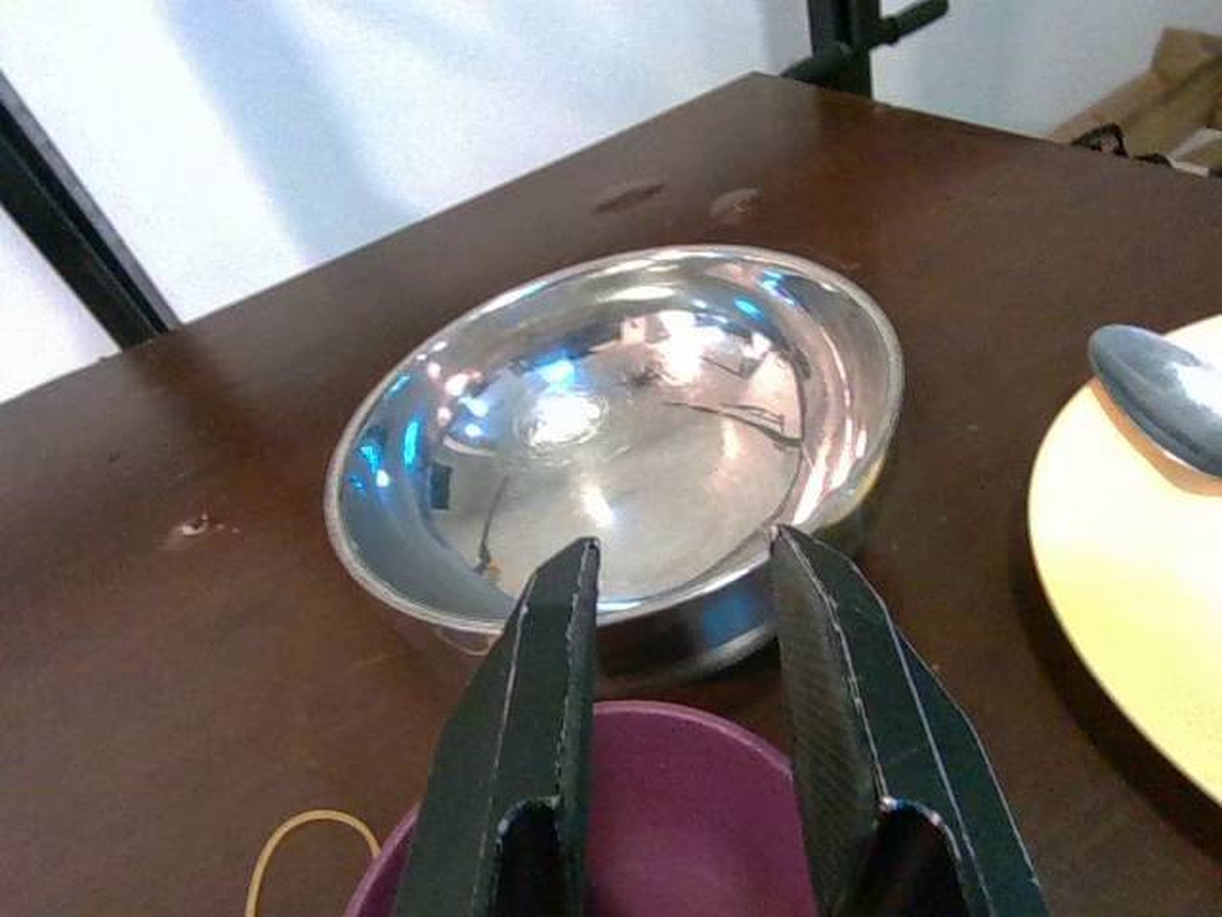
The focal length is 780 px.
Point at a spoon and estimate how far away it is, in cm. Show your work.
Pixel: (1159, 383)
Edge pixels: (1142, 430), (1186, 352)
Size in pixels = sqrt((1186 - 1142)**2 + (430 - 352)**2) = 90 px
True size ~ 2.9 cm
Distance from the camera = focal length * true size / size in pixels = 780 * 2.9 / 90 = 25.1 cm
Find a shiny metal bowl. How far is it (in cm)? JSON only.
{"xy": [669, 402], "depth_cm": 29.4}
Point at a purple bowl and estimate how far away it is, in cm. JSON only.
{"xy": [722, 791], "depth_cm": 16.6}
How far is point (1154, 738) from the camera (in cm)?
17.4
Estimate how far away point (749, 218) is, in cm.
46.2
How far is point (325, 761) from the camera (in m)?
0.256
